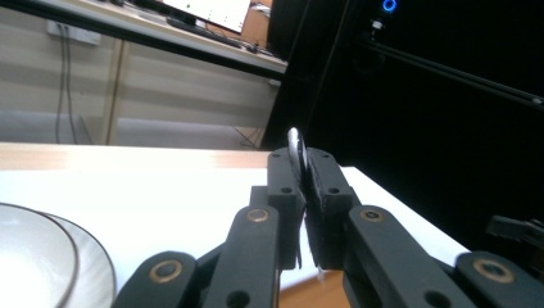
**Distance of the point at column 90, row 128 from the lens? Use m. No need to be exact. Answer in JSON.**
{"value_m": 1.3}

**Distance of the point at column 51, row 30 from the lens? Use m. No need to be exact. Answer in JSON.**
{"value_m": 1.0}

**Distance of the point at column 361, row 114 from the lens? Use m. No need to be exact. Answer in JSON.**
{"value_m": 1.5}

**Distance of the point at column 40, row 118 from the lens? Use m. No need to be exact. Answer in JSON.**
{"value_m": 1.2}

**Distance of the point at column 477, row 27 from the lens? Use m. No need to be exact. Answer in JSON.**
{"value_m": 1.1}

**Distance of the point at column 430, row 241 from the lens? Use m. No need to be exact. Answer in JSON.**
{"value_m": 0.5}

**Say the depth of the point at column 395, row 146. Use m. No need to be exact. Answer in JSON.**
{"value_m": 1.4}

